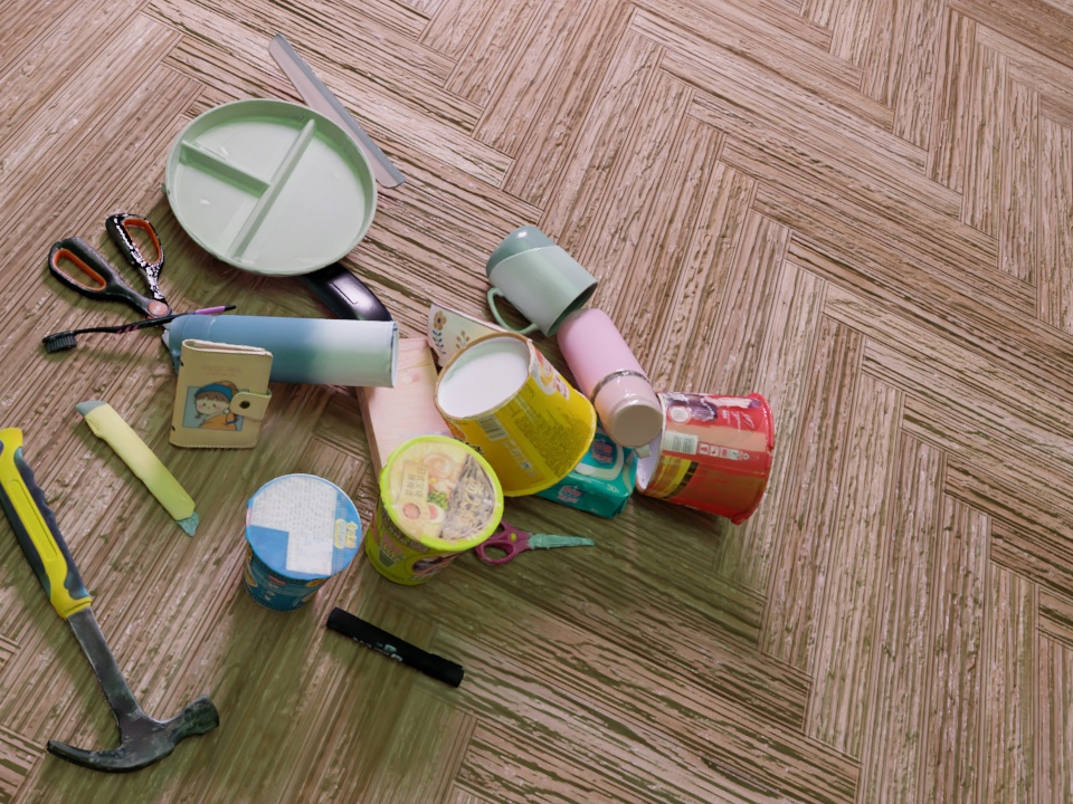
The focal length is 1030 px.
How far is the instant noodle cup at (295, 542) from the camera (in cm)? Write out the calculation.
Edge pixels: (293, 473), (293, 610)
Physical span across the line of sight ≈ 11.9 cm
Span in pixels = 610 − 473 = 137 px
Distance = focal length × physical span / span in pixels = 1030 × 11.9 / 137 = 89.5 cm
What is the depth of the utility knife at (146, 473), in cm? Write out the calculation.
Edge pixels: (84, 401), (197, 524)
Physical span across the line of sight ≈ 15.5 cm
Span in pixels = √((197 − 84)² + (524 − 401)²) = 167 px
Distance = focal length × physical span / span in pixels = 1030 × 15.5 / 167 = 95.6 cm
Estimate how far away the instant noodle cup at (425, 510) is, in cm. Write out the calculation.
Edge pixels: (423, 436), (423, 582)
Physical span across the line of sight ≈ 13.4 cm
Span in pixels = 582 − 436 = 146 px
Distance = focal length × physical span / span in pixels = 1030 × 13.4 / 146 = 94.5 cm
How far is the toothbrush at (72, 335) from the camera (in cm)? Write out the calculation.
Edge pixels: (43, 345), (236, 306)
Physical span across the line of sight ≈ 19.4 cm
Span in pixels = √((236 − 43)² + (345 − 306)²) = 197 px
Distance = focal length × physical span / span in pixels = 1030 × 19.4 / 197 = 101.4 cm
